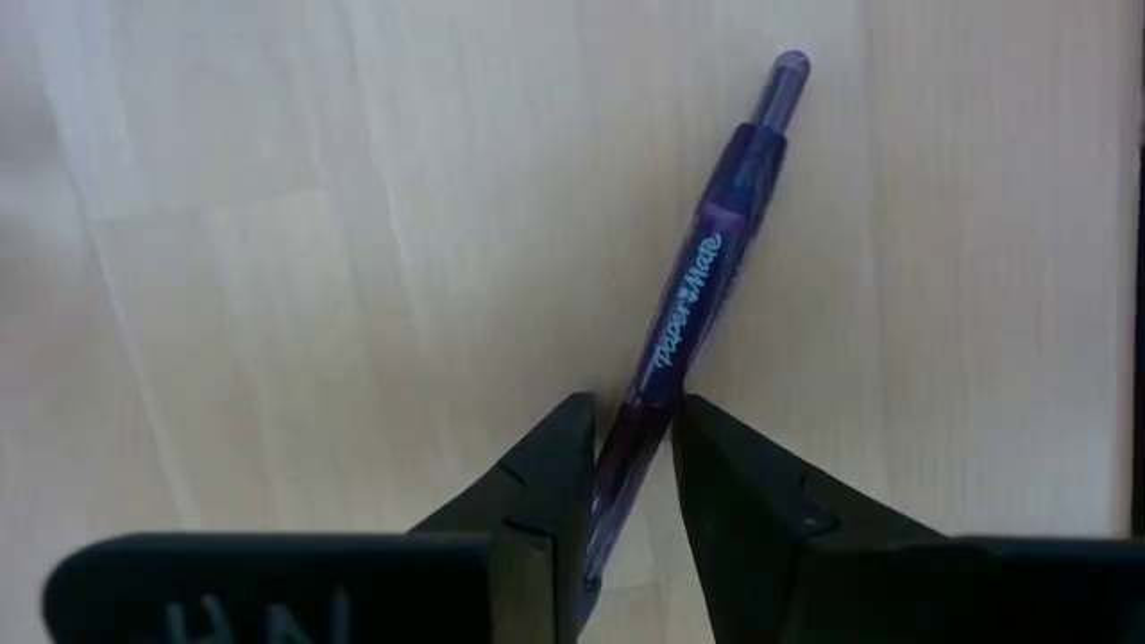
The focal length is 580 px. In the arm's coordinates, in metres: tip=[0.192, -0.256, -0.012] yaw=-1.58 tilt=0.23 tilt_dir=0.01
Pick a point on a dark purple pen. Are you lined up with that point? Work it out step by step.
Dark purple pen: at (698, 321)
Where the gripper would land: (630, 429)
Gap right in the image ≈ 0.010 m
Gap up in the image ≈ 0.021 m
Image right, in the arm's axes = (cos(yaw), sin(yaw)) = (cos(-1.58), sin(-1.58)) = (-0.009, -1.000)
Image up, in the arm's axes = (-sin(yaw), cos(yaw)) = (1.000, -0.009)
Move = gap right × image right + gap up × image up = 0.010 × (-0.009, -1.000) + 0.021 × (1.000, -0.009) = (0.021, -0.010) m
New position = tip + move = (0.192, -0.256) + (0.021, -0.010) = (0.213, -0.266) m
Length of the move = √(0.021² + (-0.010)²) = 0.023 m
Lined up (within 0.02 m)? 0.023 ≥ 0.02, so no
